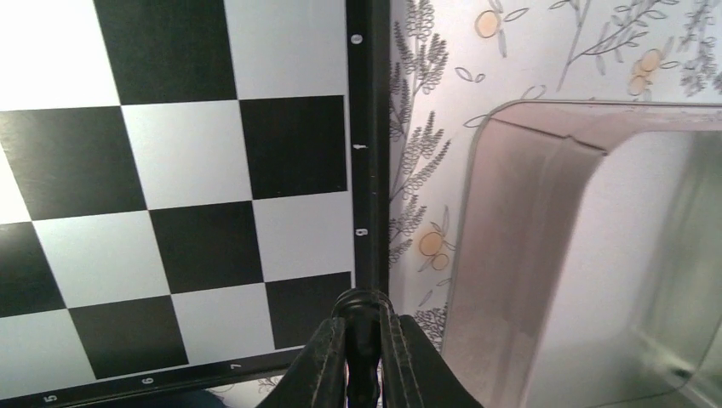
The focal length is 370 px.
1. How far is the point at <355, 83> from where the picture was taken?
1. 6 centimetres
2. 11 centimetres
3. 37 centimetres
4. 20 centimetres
2
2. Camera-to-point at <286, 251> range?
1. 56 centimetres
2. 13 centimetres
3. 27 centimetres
2
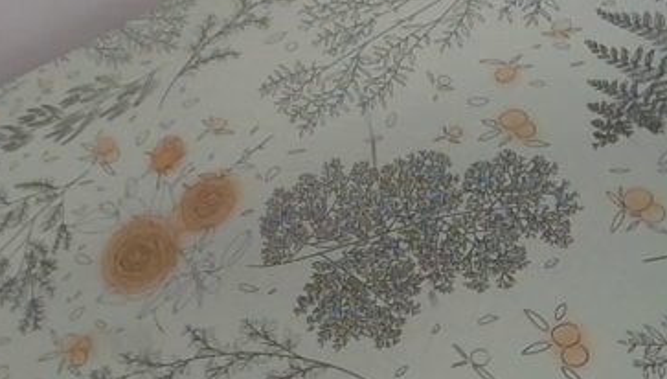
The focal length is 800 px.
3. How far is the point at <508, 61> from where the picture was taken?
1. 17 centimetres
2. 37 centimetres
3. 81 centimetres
2
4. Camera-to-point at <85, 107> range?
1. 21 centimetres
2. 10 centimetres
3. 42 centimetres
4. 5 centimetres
3
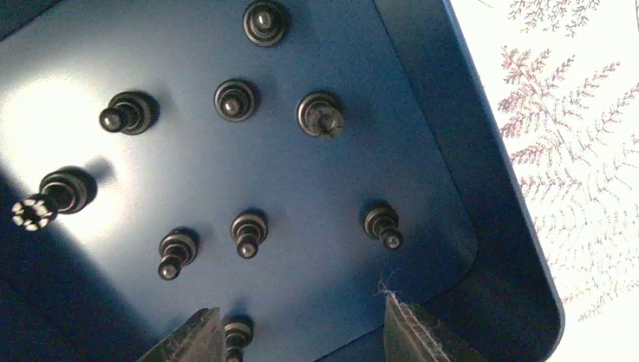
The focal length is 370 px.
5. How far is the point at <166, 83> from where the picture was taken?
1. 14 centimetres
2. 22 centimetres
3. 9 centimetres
1
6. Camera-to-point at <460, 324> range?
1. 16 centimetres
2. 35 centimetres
1
